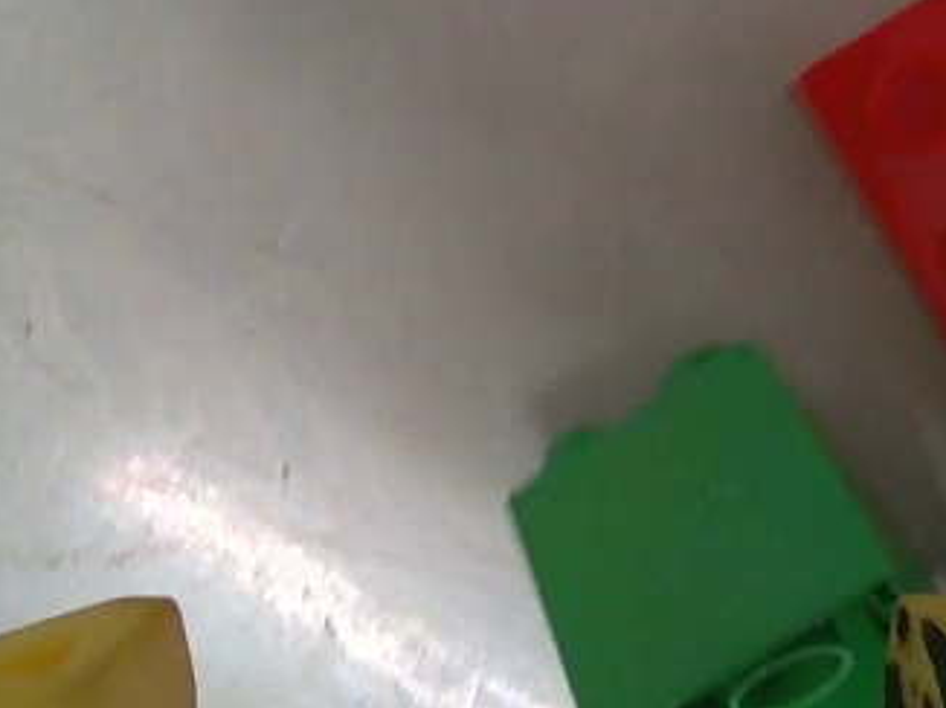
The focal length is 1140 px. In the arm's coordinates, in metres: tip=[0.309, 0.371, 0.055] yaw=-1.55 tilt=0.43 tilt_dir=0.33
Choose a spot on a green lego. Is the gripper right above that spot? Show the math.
Green lego: pixel (718, 578)
Going straight down, the gripper lands at: (553, 610)
Gap right in the picture ≈ 0.015 m
Gap up in the picture ≈ 0.004 m
Picture right, in the arm's axes = (cos(yaw), sin(yaw)) = (cos(-1.55), sin(-1.55)) = (0.021, -1.000)
Picture up, in the arm's axes = (-sin(yaw), cos(yaw)) = (1.000, 0.021)
Move = gap right * picture right + gap up * picture up = 0.015 * (0.021, -1.000) + 0.004 * (1.000, 0.021) = (0.004, -0.015) m
Goal = tip + move = (0.309, 0.371) + (0.004, -0.015) = (0.313, 0.356) m
Length of the move = sqrt(0.004^2 + (-0.015)^2) = 0.016 m
Lined up (within 0.02 m)? 0.016 < 0.02, so yes
